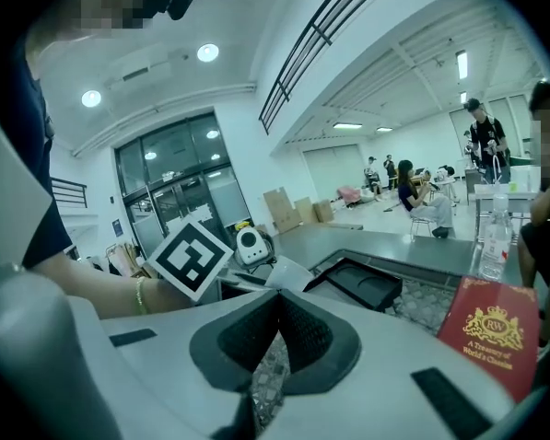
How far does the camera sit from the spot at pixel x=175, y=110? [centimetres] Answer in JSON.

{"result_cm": 304.9}

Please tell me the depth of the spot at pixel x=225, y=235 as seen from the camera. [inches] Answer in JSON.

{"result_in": 154.3}

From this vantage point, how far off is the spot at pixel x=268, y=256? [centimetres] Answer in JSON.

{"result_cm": 152.7}

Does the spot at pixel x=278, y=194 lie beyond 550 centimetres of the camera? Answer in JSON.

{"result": false}

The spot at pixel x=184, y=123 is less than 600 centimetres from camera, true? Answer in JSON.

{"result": true}

